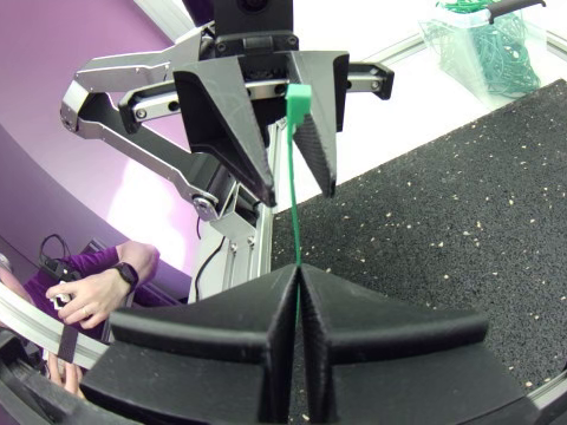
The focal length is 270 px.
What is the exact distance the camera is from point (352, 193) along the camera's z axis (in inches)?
15.43

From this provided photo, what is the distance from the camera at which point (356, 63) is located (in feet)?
0.475

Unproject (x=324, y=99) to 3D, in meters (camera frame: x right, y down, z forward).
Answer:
(0.018, -0.050, 0.111)

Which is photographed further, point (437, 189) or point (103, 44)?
point (103, 44)

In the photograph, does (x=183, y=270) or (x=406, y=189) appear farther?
(x=183, y=270)

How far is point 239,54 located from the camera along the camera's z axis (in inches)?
4.97

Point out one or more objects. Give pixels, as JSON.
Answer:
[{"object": "strap", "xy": [293, 188]}]

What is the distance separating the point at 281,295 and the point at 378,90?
0.460 feet

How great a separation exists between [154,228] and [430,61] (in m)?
1.493

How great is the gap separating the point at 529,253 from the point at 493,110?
0.800ft

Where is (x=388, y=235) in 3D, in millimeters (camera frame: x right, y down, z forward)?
(128, 29, 313)

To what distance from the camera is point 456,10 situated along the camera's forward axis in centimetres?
27.7

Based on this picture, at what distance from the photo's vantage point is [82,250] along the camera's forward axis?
1.324 m

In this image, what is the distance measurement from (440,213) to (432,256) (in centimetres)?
5.8

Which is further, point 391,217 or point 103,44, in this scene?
point 103,44

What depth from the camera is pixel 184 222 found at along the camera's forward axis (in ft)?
5.395

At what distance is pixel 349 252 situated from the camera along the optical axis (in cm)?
33.7

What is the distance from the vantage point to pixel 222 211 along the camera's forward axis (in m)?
0.409
